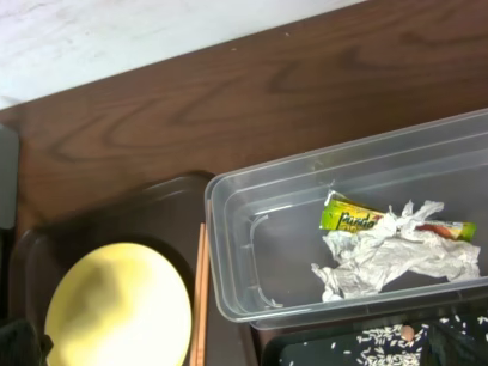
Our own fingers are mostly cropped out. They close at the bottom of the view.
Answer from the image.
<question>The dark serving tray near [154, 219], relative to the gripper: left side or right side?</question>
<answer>Left.</answer>
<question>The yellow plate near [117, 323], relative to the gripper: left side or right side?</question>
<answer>Left.</answer>
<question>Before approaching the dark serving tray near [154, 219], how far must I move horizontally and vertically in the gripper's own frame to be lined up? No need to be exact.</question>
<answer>9 cm to the left and 13 cm down.</answer>
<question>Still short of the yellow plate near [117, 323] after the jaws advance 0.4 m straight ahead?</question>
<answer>No.</answer>
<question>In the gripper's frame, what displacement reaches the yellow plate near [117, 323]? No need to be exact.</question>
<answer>13 cm to the left, 23 cm down and 28 cm forward.</answer>
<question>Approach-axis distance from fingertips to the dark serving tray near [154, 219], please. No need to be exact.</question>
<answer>36 cm.</answer>
